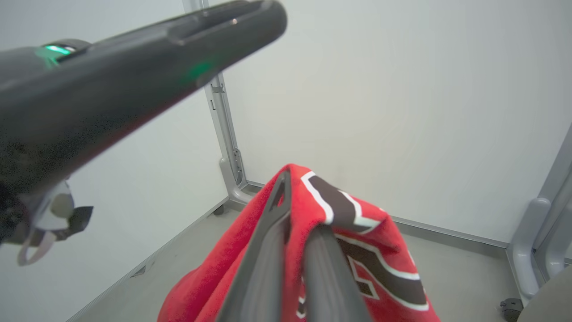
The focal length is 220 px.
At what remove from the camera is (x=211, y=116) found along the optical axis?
0.73 metres

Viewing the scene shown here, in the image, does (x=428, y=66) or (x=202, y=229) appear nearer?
(x=428, y=66)

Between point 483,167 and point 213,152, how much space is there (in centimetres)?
77.2

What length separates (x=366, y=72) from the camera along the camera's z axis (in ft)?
1.82

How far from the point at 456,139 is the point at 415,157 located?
100 mm

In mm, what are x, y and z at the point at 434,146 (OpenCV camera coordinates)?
(375, -35, 548)

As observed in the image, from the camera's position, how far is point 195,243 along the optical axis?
76.3cm

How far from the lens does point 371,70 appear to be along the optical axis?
547 mm

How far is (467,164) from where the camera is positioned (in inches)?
20.75

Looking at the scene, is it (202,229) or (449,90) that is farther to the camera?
(202,229)

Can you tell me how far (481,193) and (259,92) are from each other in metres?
0.69

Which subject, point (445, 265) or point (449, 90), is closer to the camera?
point (449, 90)

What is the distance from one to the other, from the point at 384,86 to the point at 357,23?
163mm

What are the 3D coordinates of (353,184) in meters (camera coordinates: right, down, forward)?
(0.218, 0.076, 0.713)

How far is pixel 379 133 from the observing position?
602mm

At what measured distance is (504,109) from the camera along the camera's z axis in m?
0.45

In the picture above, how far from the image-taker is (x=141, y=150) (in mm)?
569
